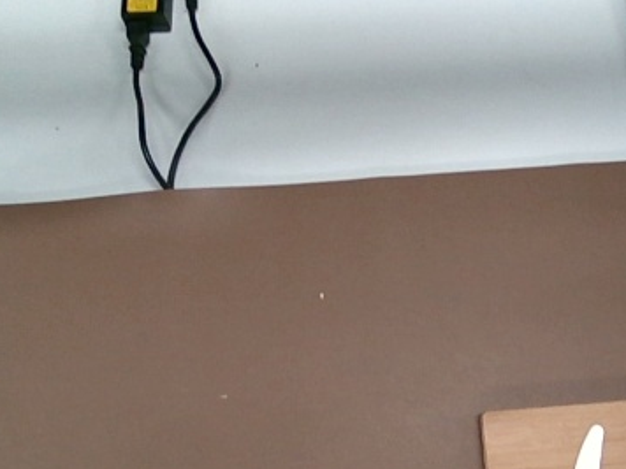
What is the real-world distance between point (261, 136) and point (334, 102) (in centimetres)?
8.3

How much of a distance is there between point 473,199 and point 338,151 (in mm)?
144

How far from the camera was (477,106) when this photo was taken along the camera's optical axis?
69.7cm

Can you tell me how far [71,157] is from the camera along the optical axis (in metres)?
0.73

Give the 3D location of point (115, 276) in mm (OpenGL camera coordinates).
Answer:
(-186, -41, -667)

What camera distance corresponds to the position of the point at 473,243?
25.08 inches

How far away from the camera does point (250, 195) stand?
2.226 feet

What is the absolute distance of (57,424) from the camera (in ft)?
2.05

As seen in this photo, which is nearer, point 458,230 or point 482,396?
point 482,396

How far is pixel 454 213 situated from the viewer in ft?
2.13

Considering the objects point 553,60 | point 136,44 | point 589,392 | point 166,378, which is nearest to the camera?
point 589,392

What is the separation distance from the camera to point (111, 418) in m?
0.62

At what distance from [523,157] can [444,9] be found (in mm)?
191

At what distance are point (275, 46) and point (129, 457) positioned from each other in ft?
1.44

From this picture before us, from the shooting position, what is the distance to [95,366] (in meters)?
0.64

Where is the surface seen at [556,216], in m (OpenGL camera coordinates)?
(0.234, 0.017, -0.636)

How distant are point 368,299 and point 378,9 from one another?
32.5cm

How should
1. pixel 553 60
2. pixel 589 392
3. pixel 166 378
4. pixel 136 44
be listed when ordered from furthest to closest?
pixel 136 44 → pixel 553 60 → pixel 166 378 → pixel 589 392

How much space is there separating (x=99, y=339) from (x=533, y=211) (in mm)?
426

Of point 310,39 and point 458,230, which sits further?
point 310,39

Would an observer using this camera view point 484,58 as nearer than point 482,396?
No

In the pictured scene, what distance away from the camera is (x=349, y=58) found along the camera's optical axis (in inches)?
28.86

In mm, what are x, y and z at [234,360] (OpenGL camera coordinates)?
(-71, -116, -626)
